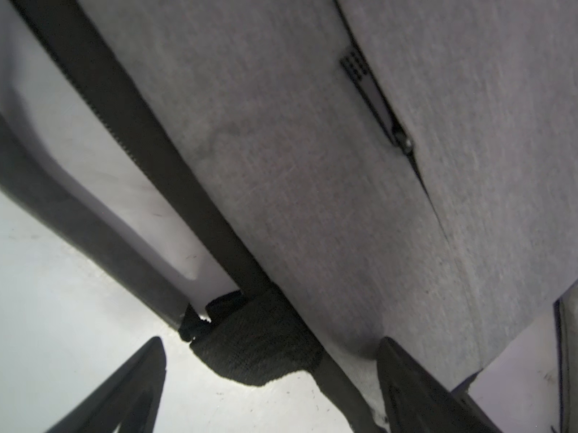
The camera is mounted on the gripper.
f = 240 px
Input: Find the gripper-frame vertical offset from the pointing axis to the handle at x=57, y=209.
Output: Up by 4.4 cm
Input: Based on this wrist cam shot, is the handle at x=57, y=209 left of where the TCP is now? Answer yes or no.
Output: Yes
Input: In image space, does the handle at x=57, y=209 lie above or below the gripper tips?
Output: Above
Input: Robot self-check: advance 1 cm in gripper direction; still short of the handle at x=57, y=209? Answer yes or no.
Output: Yes
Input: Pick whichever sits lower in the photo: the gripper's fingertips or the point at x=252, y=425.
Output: The point at x=252, y=425
